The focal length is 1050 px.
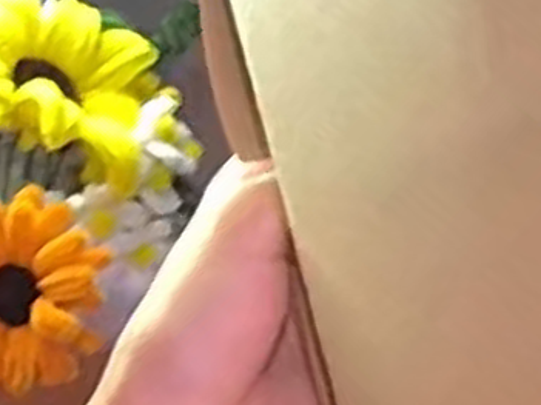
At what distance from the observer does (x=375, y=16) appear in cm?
21.0

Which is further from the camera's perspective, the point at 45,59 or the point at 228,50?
the point at 45,59

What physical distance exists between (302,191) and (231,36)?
4.5cm

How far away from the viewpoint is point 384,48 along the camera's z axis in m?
0.211

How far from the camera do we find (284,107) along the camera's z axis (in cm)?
24.4

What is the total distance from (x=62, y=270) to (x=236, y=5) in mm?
173

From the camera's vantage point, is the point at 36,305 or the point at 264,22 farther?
the point at 36,305

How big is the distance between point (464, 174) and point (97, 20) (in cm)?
28.6

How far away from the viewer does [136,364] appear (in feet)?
0.813

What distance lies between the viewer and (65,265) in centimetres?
39.2

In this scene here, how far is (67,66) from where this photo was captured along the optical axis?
1.449ft

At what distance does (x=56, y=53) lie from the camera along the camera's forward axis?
437 millimetres

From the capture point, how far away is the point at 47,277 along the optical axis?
15.48 inches

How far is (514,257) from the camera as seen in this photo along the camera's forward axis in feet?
0.644

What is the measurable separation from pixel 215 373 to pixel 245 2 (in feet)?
0.292

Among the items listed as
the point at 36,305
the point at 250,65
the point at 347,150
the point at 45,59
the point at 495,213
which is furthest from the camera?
the point at 45,59

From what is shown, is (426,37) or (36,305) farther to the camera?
(36,305)

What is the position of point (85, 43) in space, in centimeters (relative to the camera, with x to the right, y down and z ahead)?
(-7.8, -6.7, 44.2)

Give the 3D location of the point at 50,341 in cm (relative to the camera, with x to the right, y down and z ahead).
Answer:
(-8.4, 5.3, 40.1)

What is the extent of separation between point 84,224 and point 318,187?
0.210 meters

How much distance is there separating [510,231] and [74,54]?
284 mm

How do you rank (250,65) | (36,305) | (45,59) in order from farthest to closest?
(45,59), (36,305), (250,65)

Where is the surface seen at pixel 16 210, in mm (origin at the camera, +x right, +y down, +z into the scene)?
(-97, 3, 400)
